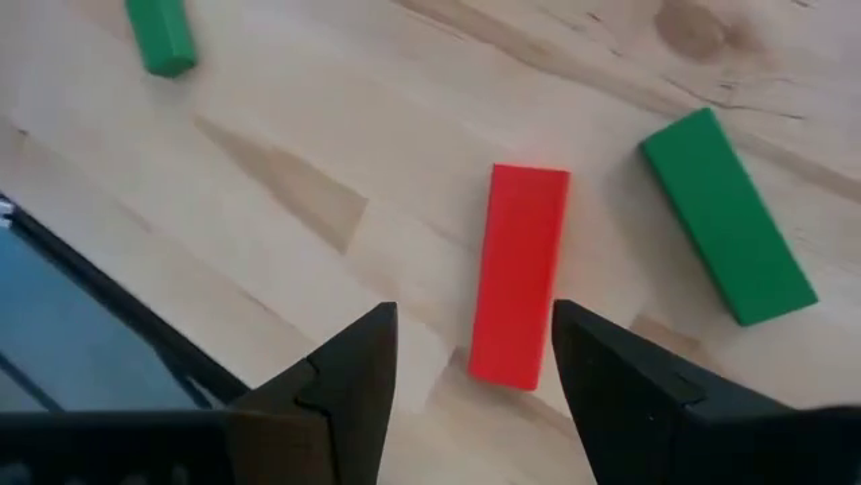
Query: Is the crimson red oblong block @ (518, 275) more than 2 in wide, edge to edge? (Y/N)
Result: N.
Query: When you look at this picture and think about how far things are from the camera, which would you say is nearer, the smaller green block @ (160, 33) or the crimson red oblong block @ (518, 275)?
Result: crimson red oblong block
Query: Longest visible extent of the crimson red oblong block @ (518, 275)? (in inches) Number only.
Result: 3.6
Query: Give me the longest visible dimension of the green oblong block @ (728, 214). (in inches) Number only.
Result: 3.0
